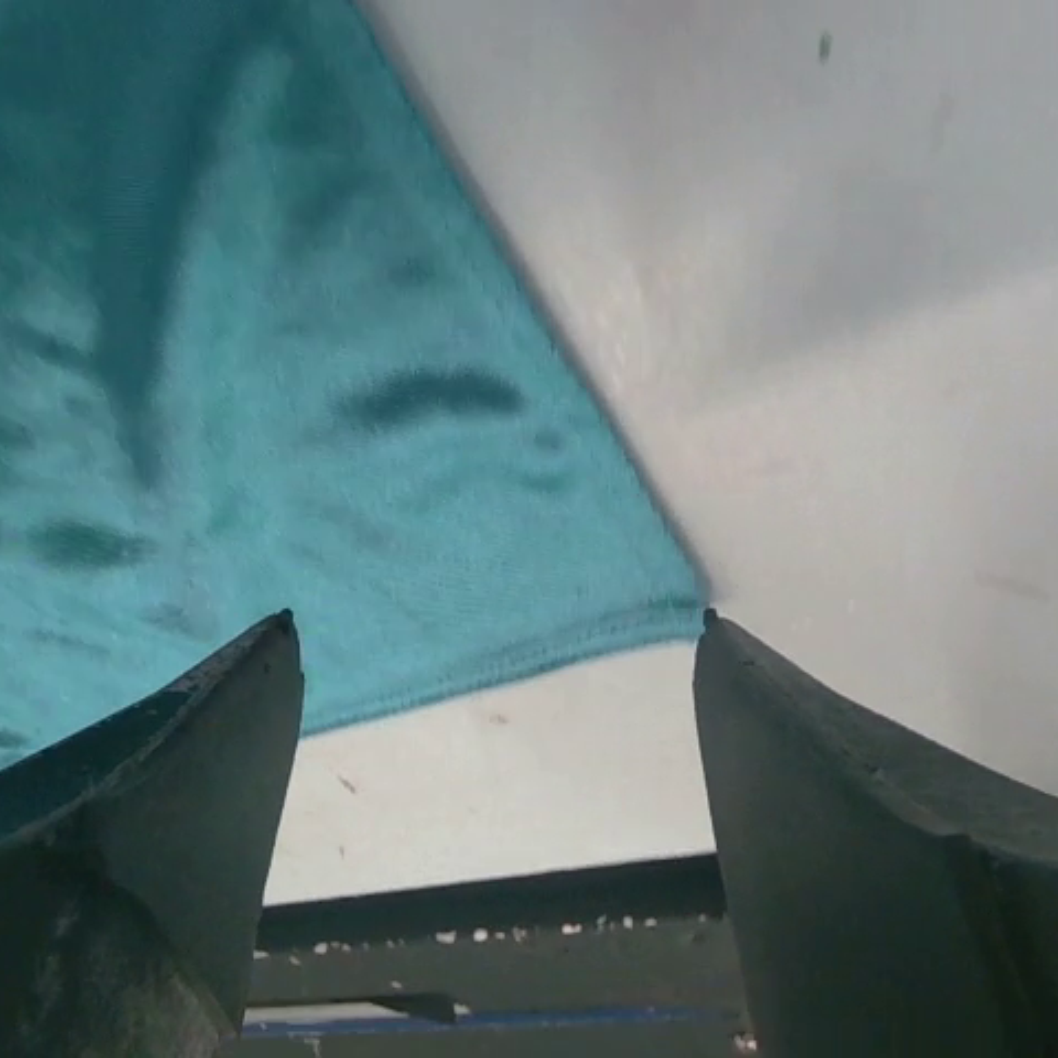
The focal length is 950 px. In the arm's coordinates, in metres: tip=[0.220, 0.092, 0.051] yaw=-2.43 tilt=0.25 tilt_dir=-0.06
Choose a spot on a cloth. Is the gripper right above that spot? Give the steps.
Cloth: at (67, 373)
Going straight down, the gripper lands at: (537, 467)
Offset right in the image ≈ -0.092 m
Offset up in the image ≈ 0.012 m
Image right, in the arm's axes = (cos(yaw), sin(yaw)) = (cos(-2.43), sin(-2.43)) = (-0.757, -0.653)
Image up, in the arm's axes = (-sin(yaw), cos(yaw)) = (0.653, -0.757)
Move = offset right · image right + offset up · image up = -0.092 · (-0.757, -0.653) + 0.012 · (0.653, -0.757) = (0.077, 0.051) m
New position = tip + move = (0.220, 0.092) + (0.077, 0.051) = (0.297, 0.143) m
Length of the move = √(0.077² + 0.051²) = 0.092 m
Lined up (within 0.02 m)? 0.092 ≥ 0.02, so no
